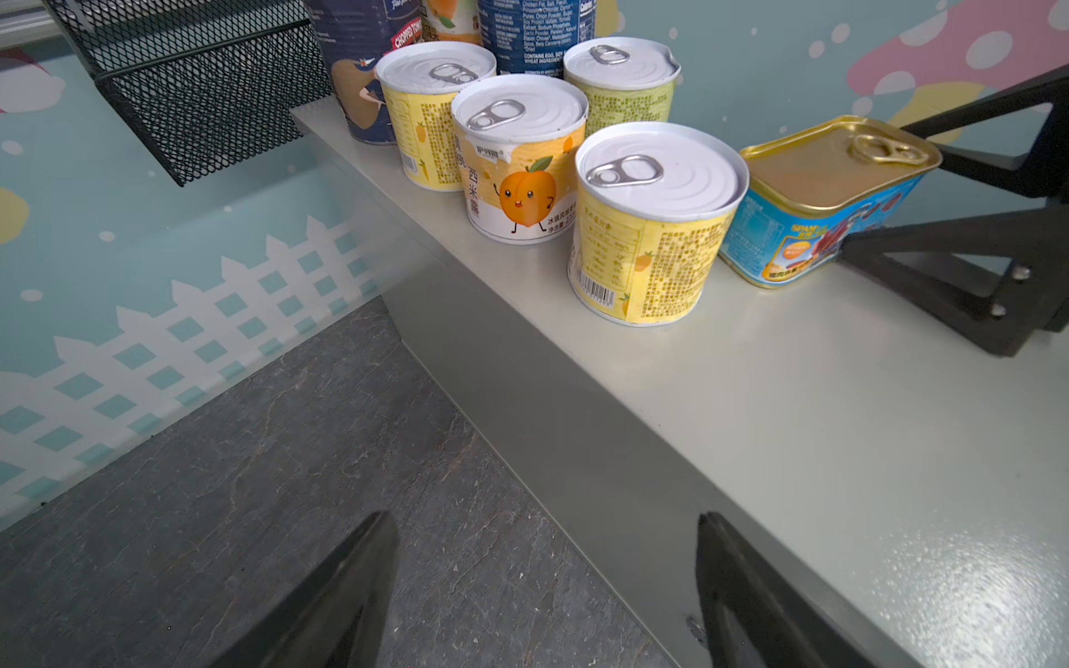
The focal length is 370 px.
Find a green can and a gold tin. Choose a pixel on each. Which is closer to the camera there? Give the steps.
Green can: pixel (625, 70), depth ~ 23.3 cm
Gold tin: pixel (837, 175), depth ~ 18.3 cm
Compare the depths: 18.3 < 23.3
Answer: gold tin
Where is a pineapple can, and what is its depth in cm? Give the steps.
Position in the image: (662, 179)
Opposite edges: (599, 314), (681, 126)
Size in the image = sqrt((681 - 599)**2 + (314 - 126)**2) = 205 px
Physical size ~ 9.7 cm
Distance from the camera = focal length * physical size / size in the image = 370 * 9.7 / 205 = 17.5 cm
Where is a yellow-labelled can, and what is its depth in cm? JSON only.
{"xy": [425, 73], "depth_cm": 23.1}
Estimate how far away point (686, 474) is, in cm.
15.8
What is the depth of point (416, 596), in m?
0.414
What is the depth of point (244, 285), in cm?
55.2
